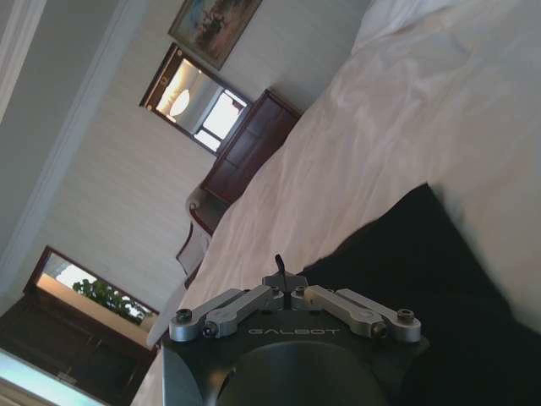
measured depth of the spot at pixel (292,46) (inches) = 125.9
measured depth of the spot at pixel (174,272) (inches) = 165.8
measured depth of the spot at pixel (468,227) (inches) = 10.0
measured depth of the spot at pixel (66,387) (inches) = 154.5
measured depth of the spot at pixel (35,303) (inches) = 171.8
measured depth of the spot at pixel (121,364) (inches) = 173.9
